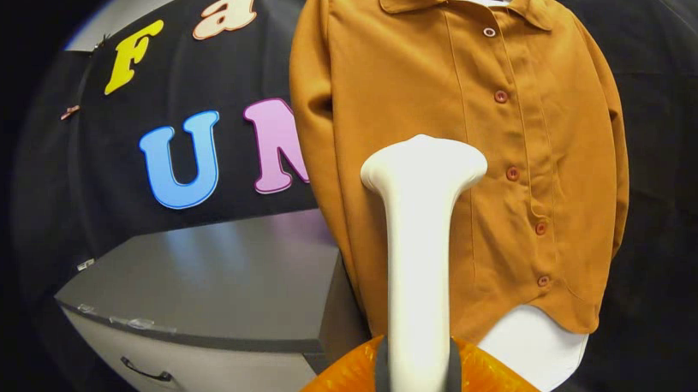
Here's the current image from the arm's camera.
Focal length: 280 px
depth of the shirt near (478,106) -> Roughly 26.5 cm from the viewpoint.
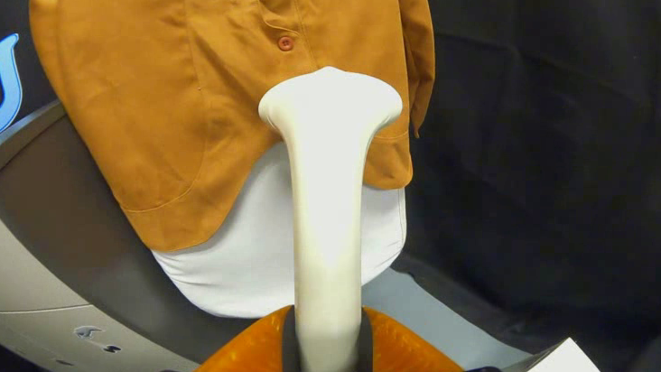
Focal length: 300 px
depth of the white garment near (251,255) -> Roughly 35.7 cm from the viewpoint.
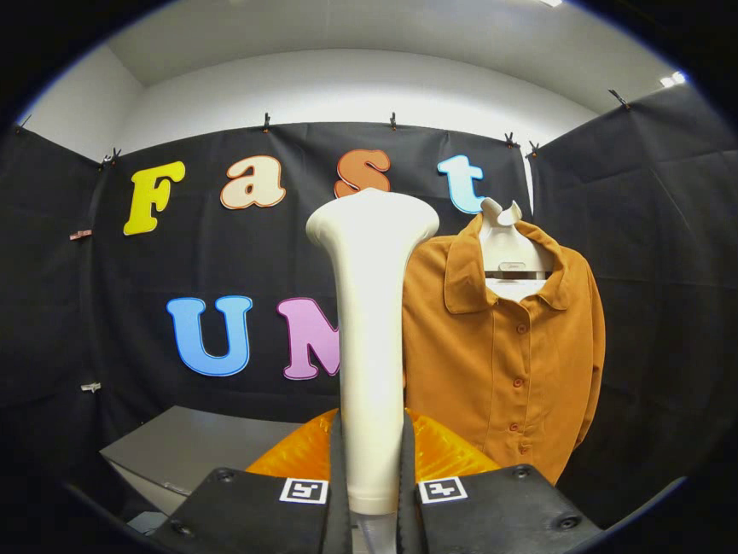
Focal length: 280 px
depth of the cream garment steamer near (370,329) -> Roughly 12.8 cm from the viewpoint.
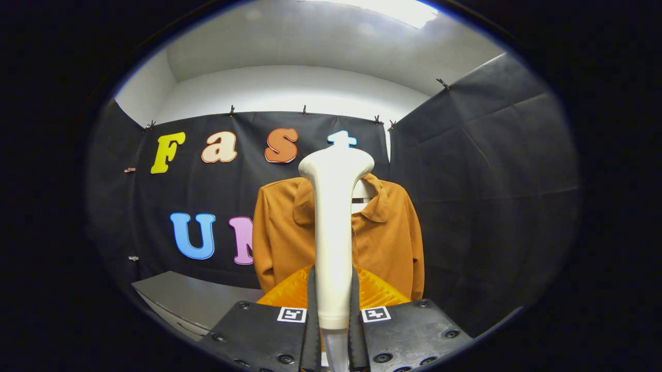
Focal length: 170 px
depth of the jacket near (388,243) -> Roughly 38.3 cm from the viewpoint.
